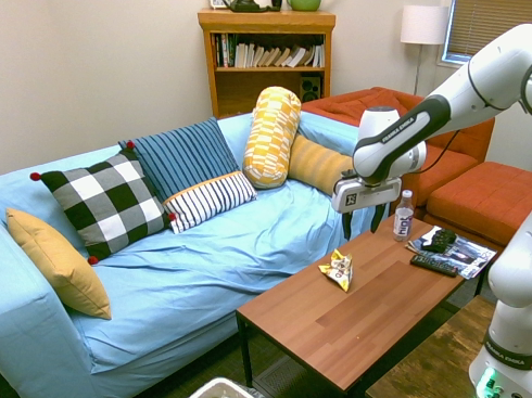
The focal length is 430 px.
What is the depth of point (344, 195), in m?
1.06
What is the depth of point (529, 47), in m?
0.66
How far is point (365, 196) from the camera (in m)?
1.10
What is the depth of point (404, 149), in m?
0.85
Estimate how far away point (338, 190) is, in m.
1.06
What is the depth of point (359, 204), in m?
1.11
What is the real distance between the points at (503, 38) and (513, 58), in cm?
4.0
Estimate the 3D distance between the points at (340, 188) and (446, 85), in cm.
35.9
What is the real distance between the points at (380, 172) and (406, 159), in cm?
7.7
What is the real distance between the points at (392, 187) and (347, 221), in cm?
15.0
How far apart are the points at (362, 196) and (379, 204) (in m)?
0.08
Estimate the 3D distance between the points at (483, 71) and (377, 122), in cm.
29.6
